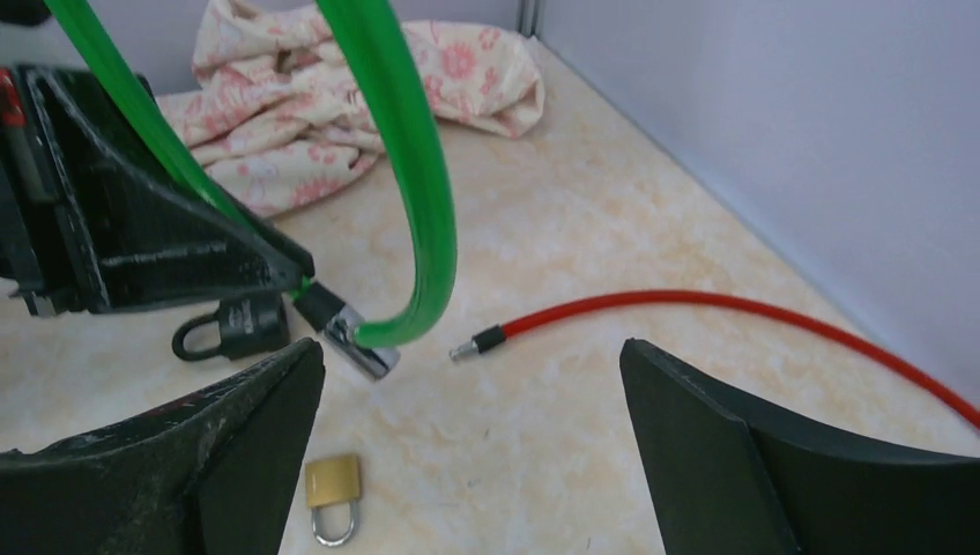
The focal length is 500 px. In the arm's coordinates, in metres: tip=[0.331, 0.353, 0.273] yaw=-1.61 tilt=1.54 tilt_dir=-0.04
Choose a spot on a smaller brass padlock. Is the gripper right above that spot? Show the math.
Smaller brass padlock: at (332, 473)
Where the gripper would land: (446, 536)
Offset right in the picture: about -0.084 m
Offset up in the picture: about 0.037 m
Picture right, in the arm's axes = (cos(yaw), sin(yaw)) = (cos(-1.61), sin(-1.61)) = (-0.039, -0.999)
Picture up, in the arm's axes = (-sin(yaw), cos(yaw)) = (0.999, -0.039)
Move = offset right * picture right + offset up * picture up = -0.084 * (-0.039, -0.999) + 0.037 * (0.999, -0.039) = (0.040, 0.082) m
Goal = tip + move = (0.331, 0.353) + (0.040, 0.082) = (0.371, 0.435) m
Distance to move = sqrt(0.040^2 + 0.082^2) = 0.091 m
Lined up (within 0.02 m)? 0.091 >= 0.02, so no
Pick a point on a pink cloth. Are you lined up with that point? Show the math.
Pink cloth: at (274, 126)
Where the gripper would land: (446, 536)
Offset right in the picture: about -0.194 m
Offset up in the picture: about 0.359 m
Picture right, in the arm's axes = (cos(yaw), sin(yaw)) = (cos(-1.61), sin(-1.61)) = (-0.039, -0.999)
Picture up, in the arm's axes = (-sin(yaw), cos(yaw)) = (0.999, -0.039)
Move = offset right * picture right + offset up * picture up = -0.194 * (-0.039, -0.999) + 0.359 * (0.999, -0.039) = (0.366, 0.180) m
Goal = tip + move = (0.331, 0.353) + (0.366, 0.180) = (0.697, 0.533) m
Distance to move = sqrt(0.366^2 + 0.180^2) = 0.408 m
Lined up (within 0.02 m)? 0.408 >= 0.02, so no
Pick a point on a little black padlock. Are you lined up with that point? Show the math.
Little black padlock: at (250, 317)
Where the gripper would land: (446, 536)
Offset right in the picture: about -0.168 m
Offset up in the picture: about 0.153 m
Picture right, in the arm's axes = (cos(yaw), sin(yaw)) = (cos(-1.61), sin(-1.61)) = (-0.039, -0.999)
Picture up, in the arm's axes = (-sin(yaw), cos(yaw)) = (0.999, -0.039)
Move = offset right * picture right + offset up * picture up = -0.168 * (-0.039, -0.999) + 0.153 * (0.999, -0.039) = (0.159, 0.162) m
Goal = tip + move = (0.331, 0.353) + (0.159, 0.162) = (0.490, 0.515) m
Distance to move = sqrt(0.159^2 + 0.162^2) = 0.227 m
Lined up (within 0.02 m)? 0.227 >= 0.02, so no
